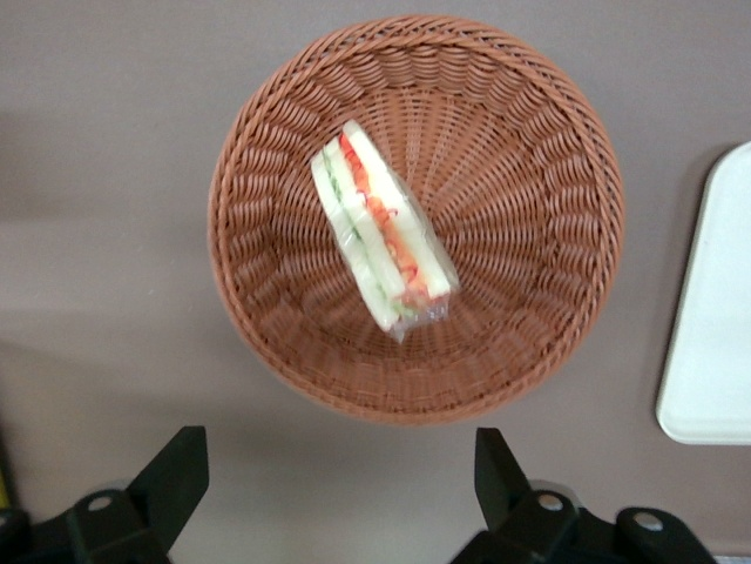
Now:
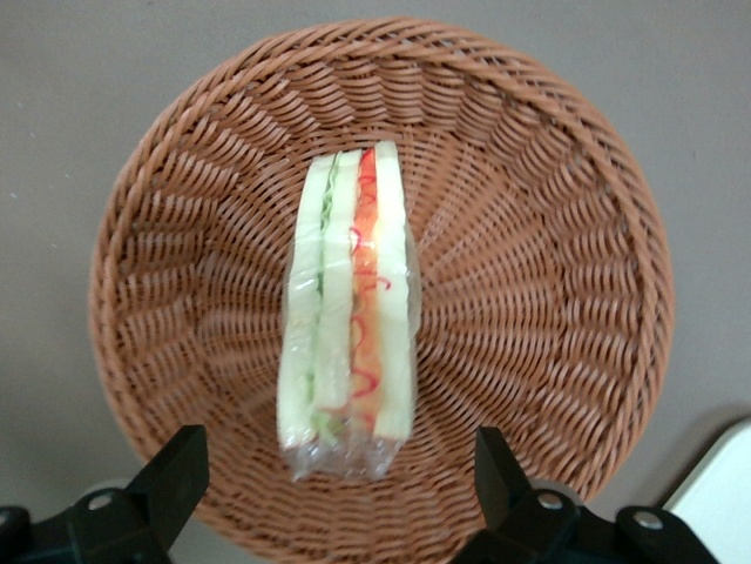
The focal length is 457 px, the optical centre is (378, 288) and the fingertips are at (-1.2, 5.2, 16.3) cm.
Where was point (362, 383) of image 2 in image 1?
[408, 274]
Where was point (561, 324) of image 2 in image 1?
[546, 214]
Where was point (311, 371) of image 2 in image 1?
[378, 284]
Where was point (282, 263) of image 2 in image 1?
[329, 239]
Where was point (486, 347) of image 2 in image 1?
[495, 242]
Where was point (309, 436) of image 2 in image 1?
[395, 317]
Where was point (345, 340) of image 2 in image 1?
[387, 255]
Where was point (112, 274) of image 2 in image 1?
[227, 271]
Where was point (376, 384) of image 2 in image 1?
[416, 270]
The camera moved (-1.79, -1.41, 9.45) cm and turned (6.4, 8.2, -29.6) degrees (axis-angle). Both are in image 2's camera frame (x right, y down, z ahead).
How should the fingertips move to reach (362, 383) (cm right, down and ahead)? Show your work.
Match in image 1: (408, 274)
Lens distortion: small
Without the rotation = (408, 274) rotated by (-6.4, -8.2, 29.6) degrees = (335, 323)
Disparity in y = 323 − 383 = -60 px
Pixels from centre = 323 − 288 = 35 px
Depth = (focal length × move down − pixels from centre × move ahead) / disparity = (457 × (-1.41) − 35 × 9.45) / (-60) = (-644.37 − 330.75) / (-60) = -975.12 / (-60) = 16.3 cm
Right of the camera = (x − centre x) × depth / focal length = (362 − 378) × 16.3 / 457 = -0.6 cm
Down from the camera = (y − centre y) × depth / focal length = (383 − 288) × 16.3 / 457 = 3.4 cm
From the fingertips = (right, down, depth) − fingertips = (-0.6, 3.4, 16.3) − (-1.2, 5.2, 16.3) = (0.6, -1.8, 0.0) cm
Would the fingertips close on that exact spot? no
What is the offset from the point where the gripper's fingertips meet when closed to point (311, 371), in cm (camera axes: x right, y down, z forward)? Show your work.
Match in image 1: (378, 284)
Lens distortion: small
Without the rotation = (378, 284) rotated by (-6.4, -8.2, 29.6) degrees = (304, 317)
Disparity in y = 317 − 371 = -54 px
Pixels from centre = 317 − 288 = 29 px
Depth = (focal length × move down − pixels from centre × move ahead) / disparity = (457 × (-1.41) − 29 × 9.45) / (-54) = (-644.37 − 274.05) / (-54) = -918.42 / (-54) = 17.0 cm
Right of the camera = (x − centre x) × depth / focal length = (311 − 378) × 17.0 / 457 = -2.5 cm
Down from the camera = (y − centre y) × depth / focal length = (371 − 288) × 17.0 / 457 = 3.1 cm
From the fingertips = (right, down, depth) − fingertips = (-2.5, 3.1, 17.0) − (-1.2, 5.2, 16.3) = (-1.3, -2.1, 0.7) cm
Would the fingertips close on that exact spot? no
